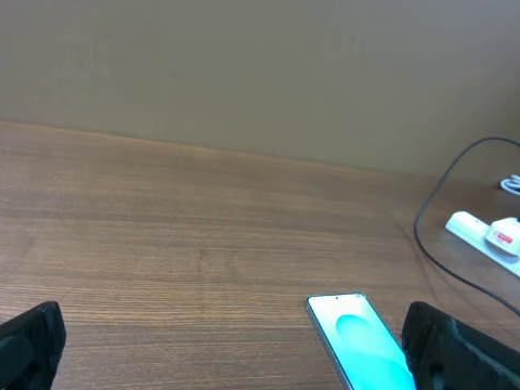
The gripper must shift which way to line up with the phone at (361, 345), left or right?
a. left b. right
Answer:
b.
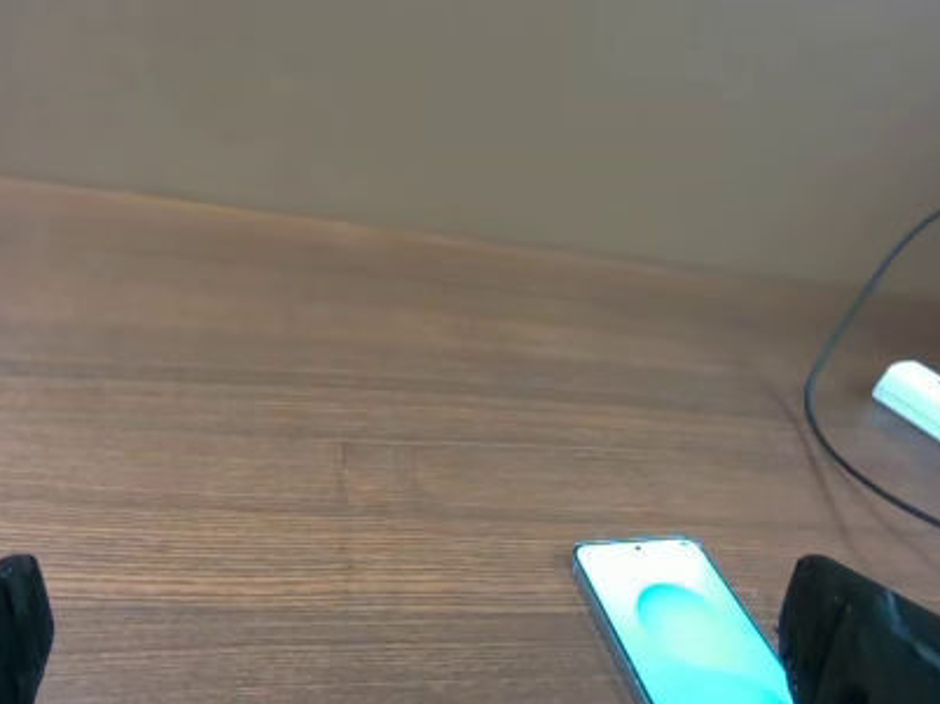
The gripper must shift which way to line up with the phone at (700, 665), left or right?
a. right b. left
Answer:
a.
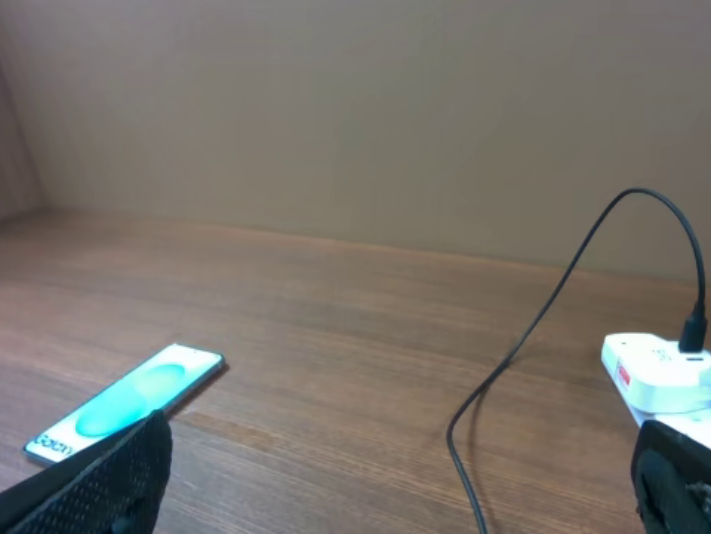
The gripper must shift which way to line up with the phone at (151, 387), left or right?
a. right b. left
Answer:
b.
